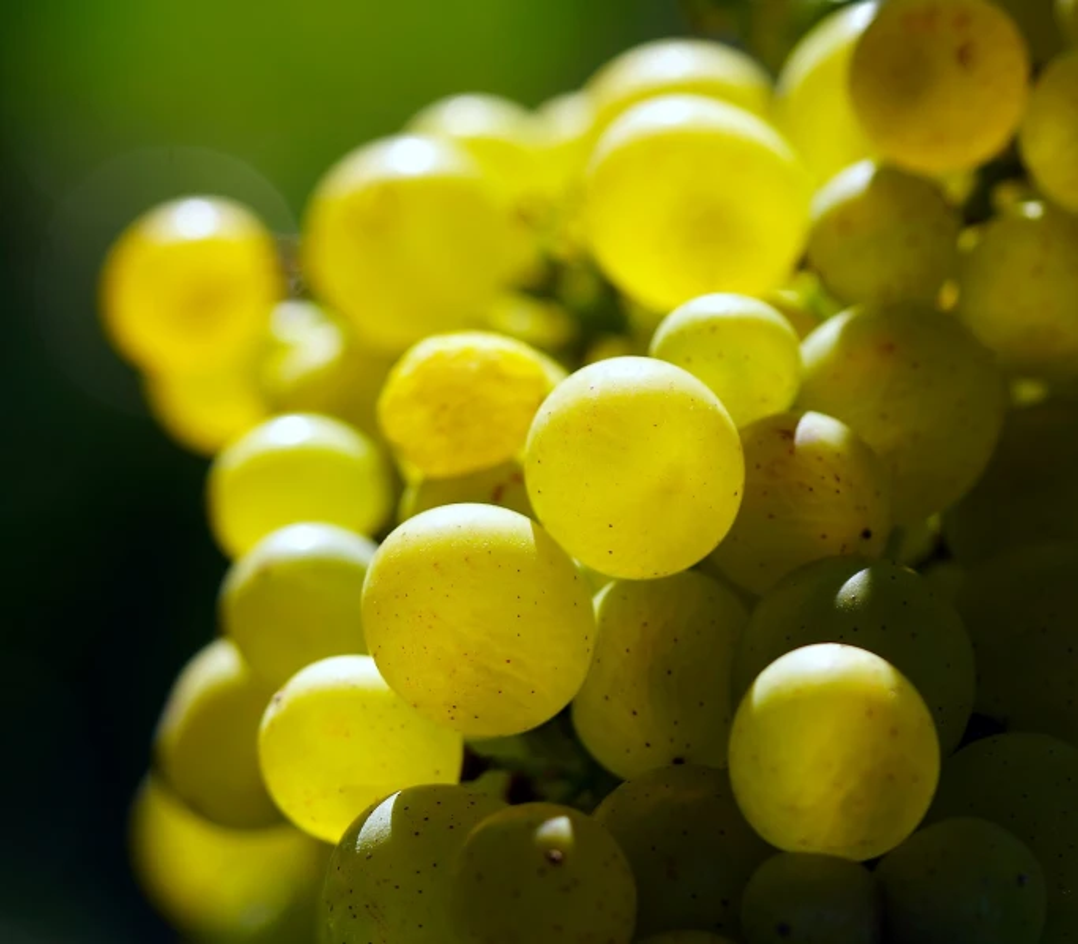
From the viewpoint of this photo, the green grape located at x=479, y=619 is 4.3in away.
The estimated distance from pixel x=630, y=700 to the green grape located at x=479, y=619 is 0.5in.
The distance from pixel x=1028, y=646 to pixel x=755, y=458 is 0.8in.
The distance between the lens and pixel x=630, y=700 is 4.5in.
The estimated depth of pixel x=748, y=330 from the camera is 4.7in.
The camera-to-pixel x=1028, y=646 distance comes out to 4.6in.
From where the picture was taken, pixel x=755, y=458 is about 4.6in away.
